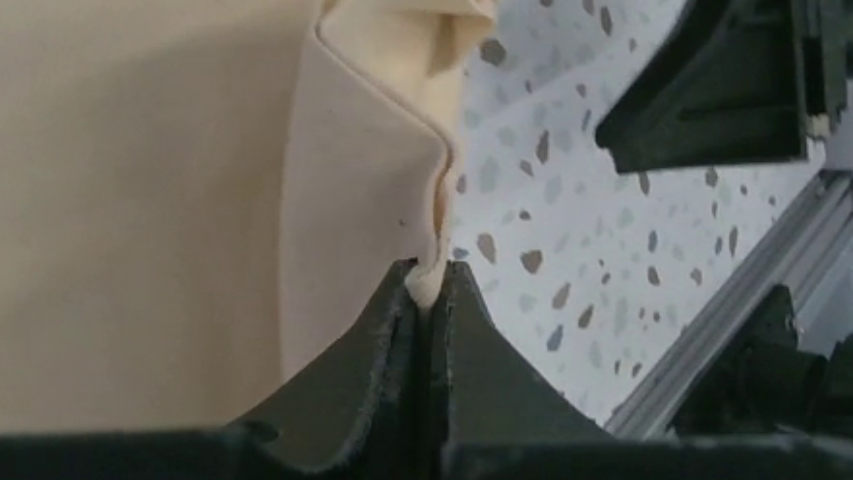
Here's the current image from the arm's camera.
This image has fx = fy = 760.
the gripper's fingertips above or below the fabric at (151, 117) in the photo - below
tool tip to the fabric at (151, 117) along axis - 11.7 cm
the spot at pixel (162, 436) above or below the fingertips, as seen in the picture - below
